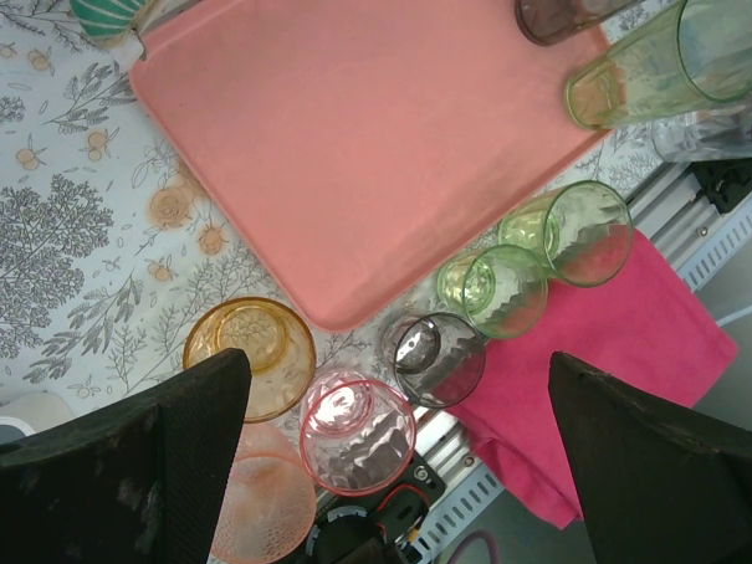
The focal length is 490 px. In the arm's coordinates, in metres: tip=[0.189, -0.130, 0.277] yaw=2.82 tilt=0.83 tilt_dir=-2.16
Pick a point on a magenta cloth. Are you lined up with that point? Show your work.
Magenta cloth: pixel (639, 326)
Where the gripper would land if lowered vertically: (311, 299)
Error right in the picture ≈ 0.305 m
Error up in the picture ≈ -0.030 m
Picture right, in the arm's axes = (cos(yaw), sin(yaw)) = (cos(2.82), sin(2.82)) = (-0.949, 0.316)
Picture up, in the arm's axes = (-sin(yaw), cos(yaw)) = (-0.316, -0.949)
Move = error right × picture right + error up × picture up = 0.305 × (-0.949, 0.316) + (-0.030) × (-0.316, -0.949) = (-0.280, 0.125) m
Goal = tip + move = (0.189, -0.130) + (-0.280, 0.125) = (-0.091, -0.005) m
Distance to move = √((-0.280)² + 0.125²) = 0.307 m
Lined up (within 0.02 m)? 0.307 ≥ 0.02, so no
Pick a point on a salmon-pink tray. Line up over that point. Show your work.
Salmon-pink tray: pixel (361, 133)
Where the gripper would land if lowered vertically: (311, 299)
Error right in the picture ≈ 0.043 m
Error up in the picture ≈ 0.139 m
Picture right, in the arm's axes = (cos(yaw), sin(yaw)) = (cos(2.82), sin(2.82)) = (-0.949, 0.316)
Picture up, in the arm's axes = (-sin(yaw), cos(yaw)) = (-0.316, -0.949)
Move = error right × picture right + error up × picture up = 0.043 × (-0.949, 0.316) + 0.139 × (-0.316, -0.949) = (-0.085, -0.118) m
Goal = tip + move = (0.189, -0.130) + (-0.085, -0.118) = (0.104, -0.248) m
Distance to move = √((-0.085)² + (-0.118)²) = 0.145 m
Already lined up (within 0.02 m)? 0.145 ≥ 0.02, so no
